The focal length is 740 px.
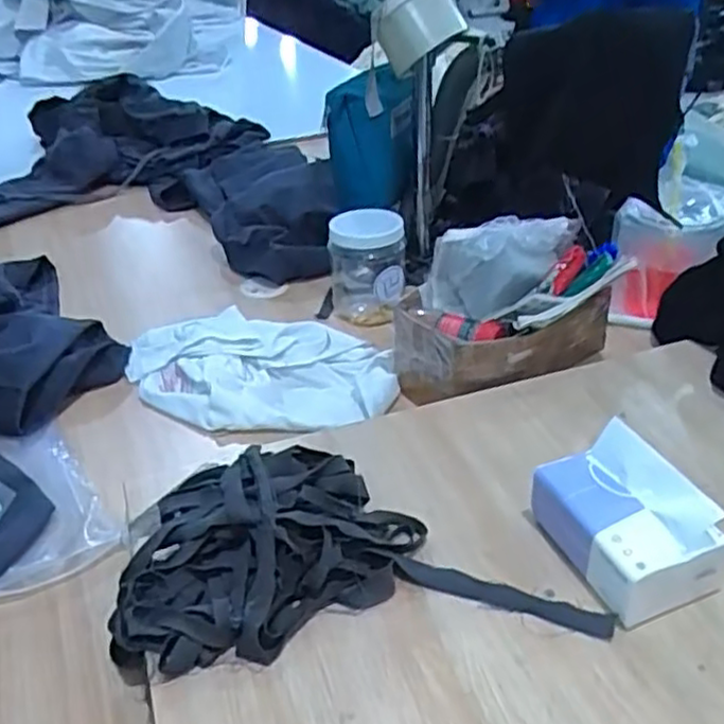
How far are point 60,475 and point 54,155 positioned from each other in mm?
1033

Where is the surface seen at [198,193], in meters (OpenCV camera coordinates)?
(-0.288, -0.297, 1.312)

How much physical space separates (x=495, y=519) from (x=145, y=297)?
713 millimetres

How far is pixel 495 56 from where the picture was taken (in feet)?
2.848

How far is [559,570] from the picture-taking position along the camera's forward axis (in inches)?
21.25

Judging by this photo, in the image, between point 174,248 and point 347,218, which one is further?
point 174,248

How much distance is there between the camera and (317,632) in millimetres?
517

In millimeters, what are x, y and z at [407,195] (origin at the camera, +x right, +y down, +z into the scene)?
(64, -234, 1042)

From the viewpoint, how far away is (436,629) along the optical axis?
50.8 centimetres

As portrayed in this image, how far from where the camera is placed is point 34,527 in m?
0.651

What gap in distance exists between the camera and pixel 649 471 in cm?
53.4

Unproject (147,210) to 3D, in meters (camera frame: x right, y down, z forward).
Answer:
(-0.363, -0.257, 1.263)

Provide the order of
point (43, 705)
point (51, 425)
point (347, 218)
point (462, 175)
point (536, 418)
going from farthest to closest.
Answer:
point (462, 175) → point (347, 218) → point (51, 425) → point (536, 418) → point (43, 705)

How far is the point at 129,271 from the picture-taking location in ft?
3.672

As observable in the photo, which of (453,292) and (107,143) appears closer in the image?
(453,292)

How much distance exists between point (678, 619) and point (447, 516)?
0.584 ft

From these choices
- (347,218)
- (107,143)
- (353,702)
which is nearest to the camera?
(353,702)

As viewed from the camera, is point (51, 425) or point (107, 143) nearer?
point (51, 425)

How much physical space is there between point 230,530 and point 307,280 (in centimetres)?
55.3

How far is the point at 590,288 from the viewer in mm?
741

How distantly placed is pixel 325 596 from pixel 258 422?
0.256 metres

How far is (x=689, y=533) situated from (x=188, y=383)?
0.521m

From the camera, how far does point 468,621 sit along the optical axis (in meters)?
0.515
